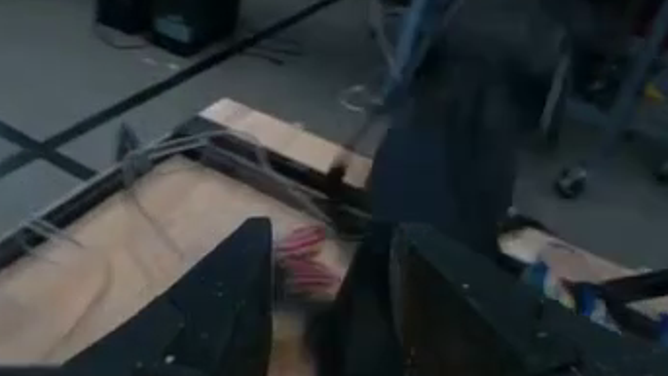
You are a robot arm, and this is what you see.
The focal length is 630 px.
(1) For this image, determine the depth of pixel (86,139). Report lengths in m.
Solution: approx. 2.312 m
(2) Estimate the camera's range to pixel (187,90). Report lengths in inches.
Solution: approx. 110.8 in
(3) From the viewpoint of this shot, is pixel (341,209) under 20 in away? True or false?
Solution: false
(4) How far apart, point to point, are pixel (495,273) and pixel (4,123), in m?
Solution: approx. 2.524 m
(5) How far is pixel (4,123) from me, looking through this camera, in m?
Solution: approx. 2.259 m
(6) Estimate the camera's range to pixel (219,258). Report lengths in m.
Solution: approx. 0.088 m
